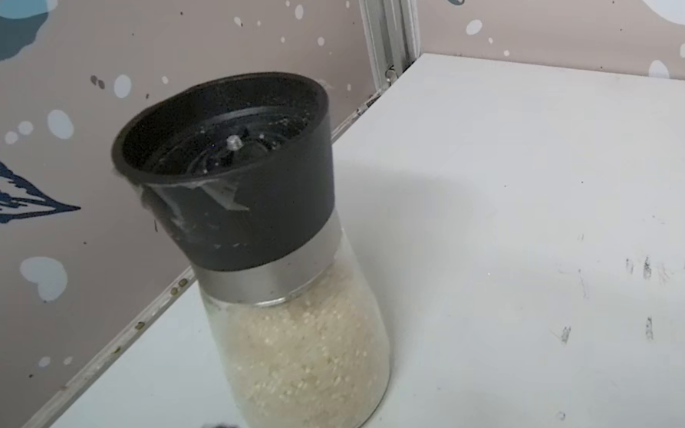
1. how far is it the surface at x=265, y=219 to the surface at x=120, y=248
That's roughly 22.8 cm.
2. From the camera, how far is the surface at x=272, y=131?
Maybe 19.3 cm.
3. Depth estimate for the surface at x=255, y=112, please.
Roughly 19.9 cm.
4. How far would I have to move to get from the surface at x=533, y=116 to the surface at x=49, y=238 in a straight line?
Roughly 30.7 cm in a straight line.
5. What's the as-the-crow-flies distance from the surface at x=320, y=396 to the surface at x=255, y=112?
Roughly 10.1 cm in a straight line.
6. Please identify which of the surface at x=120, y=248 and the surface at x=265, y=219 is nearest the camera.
The surface at x=265, y=219 is closer.
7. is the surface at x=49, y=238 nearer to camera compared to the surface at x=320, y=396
No.
